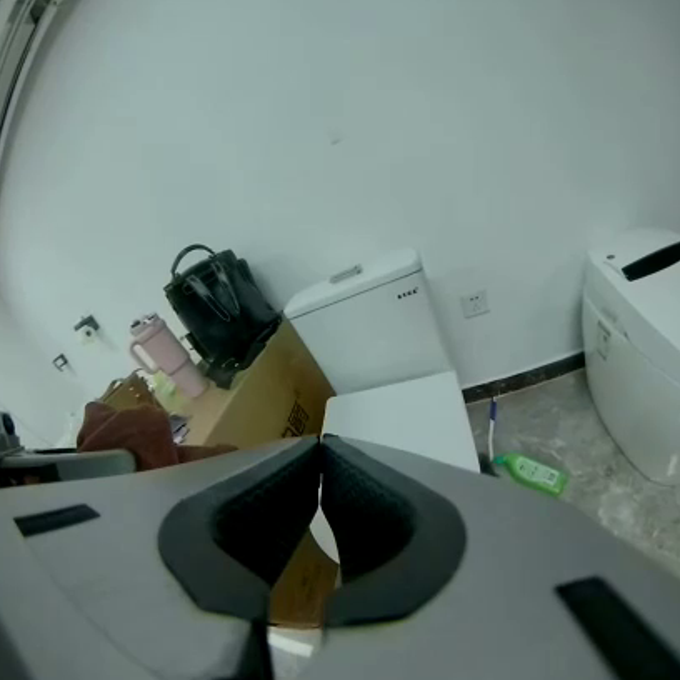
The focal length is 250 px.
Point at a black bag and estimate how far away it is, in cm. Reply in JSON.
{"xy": [217, 302], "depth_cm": 65.6}
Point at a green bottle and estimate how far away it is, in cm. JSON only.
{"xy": [532, 474], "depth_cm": 53.5}
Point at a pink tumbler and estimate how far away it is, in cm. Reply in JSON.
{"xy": [150, 337], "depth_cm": 56.7}
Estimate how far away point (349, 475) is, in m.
0.08
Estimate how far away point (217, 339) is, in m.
0.66
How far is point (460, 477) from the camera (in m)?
0.07
